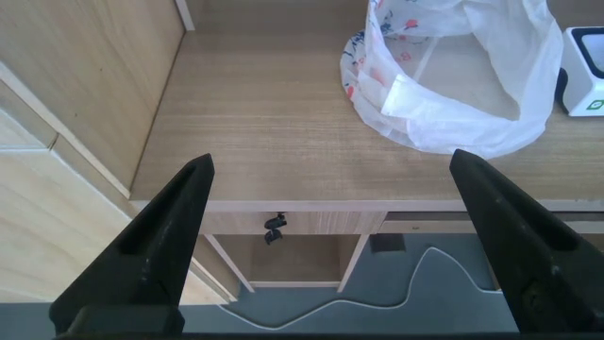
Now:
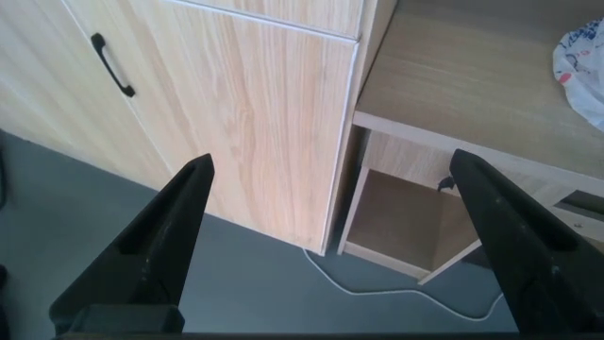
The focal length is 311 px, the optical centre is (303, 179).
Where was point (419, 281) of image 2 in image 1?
[337, 290]
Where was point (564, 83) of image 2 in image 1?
[351, 97]
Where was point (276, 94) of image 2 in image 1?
[25, 212]
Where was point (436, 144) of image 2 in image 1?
[232, 210]
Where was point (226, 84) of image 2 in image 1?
out of view
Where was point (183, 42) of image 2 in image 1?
out of view
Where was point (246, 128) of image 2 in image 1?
[35, 243]
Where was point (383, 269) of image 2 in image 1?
[301, 290]
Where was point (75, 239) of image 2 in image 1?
out of view
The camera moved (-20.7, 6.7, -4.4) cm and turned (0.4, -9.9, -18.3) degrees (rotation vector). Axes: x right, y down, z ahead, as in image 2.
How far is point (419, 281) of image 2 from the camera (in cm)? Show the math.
Match in image 1: (337, 290)
Lens distortion: small
Corrected for the turn = (337, 290) rotated by (-0.4, 9.9, 18.3) degrees = (354, 309)
Disparity in x = 354 − 419 = -65 px
Pixels from centre = 354 − 303 = 51 px
Depth = (focal length × move right − pixels from centre × move ahead) ÷ disparity = (311 × (-20.7) − 51 × (-4.4)) ÷ (-65) = (-6437.7 − (-224.4)) ÷ (-65) = -6213.3 ÷ (-65) = 95.6 cm
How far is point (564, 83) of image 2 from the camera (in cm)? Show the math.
Match in image 1: (351, 97)
Lens distortion: small
Corrected for the turn = (351, 97) rotated by (-0.4, 9.9, 18.3) degrees = (432, 124)
Disparity in x = 432 − 564 = -132 px
Pixels from centre = 432 − 303 = 129 px
Depth = (focal length × move right − pixels from centre × move ahead) ÷ disparity = (311 × (-20.7) − 129 × (-4.4)) ÷ (-132) = (-6437.7 − (-567.6)) ÷ (-132) = -5870.1 ÷ (-132) = 44.5 cm
